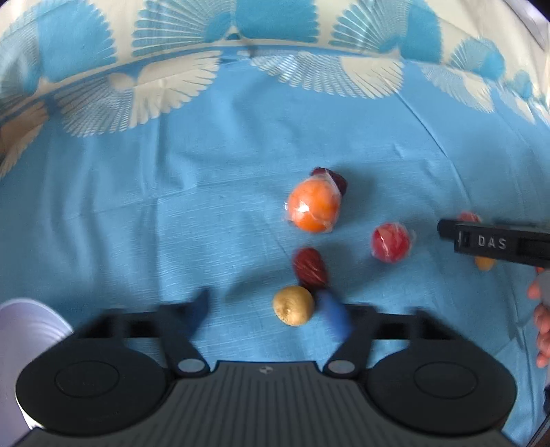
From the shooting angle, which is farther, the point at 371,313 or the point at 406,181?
the point at 406,181

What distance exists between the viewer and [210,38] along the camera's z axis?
11.02 inches

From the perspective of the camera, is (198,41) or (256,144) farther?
(198,41)

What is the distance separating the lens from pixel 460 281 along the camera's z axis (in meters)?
0.17

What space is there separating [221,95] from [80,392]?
11.93 inches

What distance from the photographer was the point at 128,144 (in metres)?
0.23

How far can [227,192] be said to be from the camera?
0.21 m

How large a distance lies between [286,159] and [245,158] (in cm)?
3.7

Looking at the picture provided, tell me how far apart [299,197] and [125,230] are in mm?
144

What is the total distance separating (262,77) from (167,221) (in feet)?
0.72

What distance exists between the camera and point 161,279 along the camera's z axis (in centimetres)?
17.4

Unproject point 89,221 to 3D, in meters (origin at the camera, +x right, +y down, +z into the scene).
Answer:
(-0.163, -0.007, 0.192)

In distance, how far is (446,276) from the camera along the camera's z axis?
0.18 m

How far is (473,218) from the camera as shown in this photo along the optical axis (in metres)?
0.18

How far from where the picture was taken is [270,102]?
265 mm

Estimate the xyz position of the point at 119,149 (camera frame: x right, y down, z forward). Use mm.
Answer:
(-159, -86, 231)

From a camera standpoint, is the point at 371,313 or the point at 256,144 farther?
the point at 256,144
